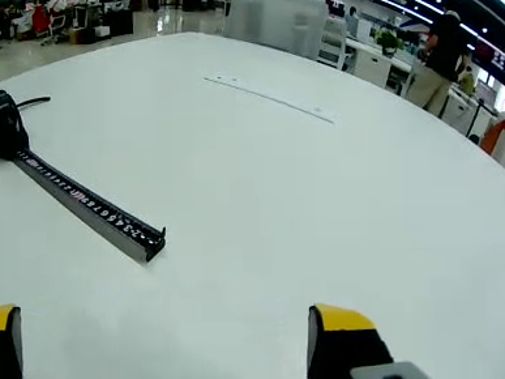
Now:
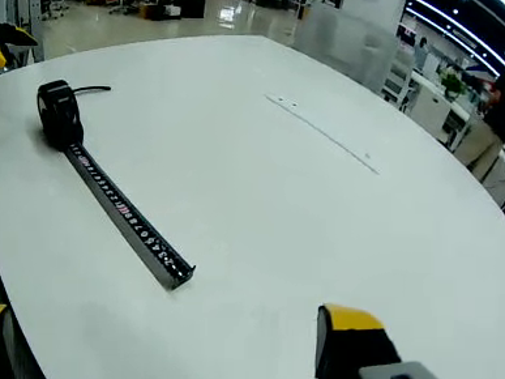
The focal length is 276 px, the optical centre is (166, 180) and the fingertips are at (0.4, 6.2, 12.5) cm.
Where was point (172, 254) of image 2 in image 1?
[138, 224]
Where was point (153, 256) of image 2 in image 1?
[119, 232]
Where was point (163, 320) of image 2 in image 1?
[143, 299]
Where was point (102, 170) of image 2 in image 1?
[51, 166]
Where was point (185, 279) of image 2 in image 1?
[158, 247]
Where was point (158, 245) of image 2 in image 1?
[121, 219]
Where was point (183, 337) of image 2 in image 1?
[170, 310]
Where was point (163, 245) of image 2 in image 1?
[127, 218]
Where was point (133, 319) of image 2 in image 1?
[111, 302]
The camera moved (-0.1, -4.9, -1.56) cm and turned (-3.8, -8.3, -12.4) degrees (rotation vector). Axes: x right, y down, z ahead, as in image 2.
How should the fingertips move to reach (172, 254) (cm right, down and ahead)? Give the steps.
Same point in image 1: (138, 224)
Lens distortion: small
Corrected for the turn = (138, 224) rotated by (3.8, 8.3, 12.4) degrees = (171, 203)
Parallax in y = 203 - 254 = -51 px
Pixels from centre = 203 - 180 = 23 px
Depth = (focal length * move down - pixels from centre * move ahead) / parallax = (276 * (-4.9) - 23 * (-1.56)) / (-51) = (-1352.4 - (-35.88)) / (-51) = -1316.52 / (-51) = 25.8 cm
Right of the camera = (x - centre x) * depth / focal length = (172 - 166) * 25.8 / 276 = 0.6 cm
Down from the camera = (y - centre y) * depth / focal length = (254 - 180) * 25.8 / 276 = 6.9 cm
Offset = (right, down, depth) - fingertips = (0.6, 6.9, 25.8) - (0.4, 6.2, 12.5) = (0.2, 0.7, 13.3) cm
Would closing now pinch that exact spot? no
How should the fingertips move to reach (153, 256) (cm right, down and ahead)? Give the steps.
Same point in image 1: (119, 232)
Lens distortion: small
Corrected for the turn = (119, 232) rotated by (3.8, 8.3, 12.4) degrees = (152, 206)
Parallax in y = 206 - 256 = -50 px
Pixels from centre = 206 - 180 = 26 px
Depth = (focal length * move down - pixels from centre * move ahead) / parallax = (276 * (-4.9) - 26 * (-1.56)) / (-50) = (-1352.4 - (-40.56)) / (-50) = -1311.84 / (-50) = 26.2 cm
Right of the camera: about -1.3 cm
Down from the camera: about 7.4 cm
Offset = (right, down, depth) - fingertips = (-1.3, 7.4, 26.2) - (0.4, 6.2, 12.5) = (-1.7, 1.2, 13.7) cm
Would closing now pinch that exact spot? no
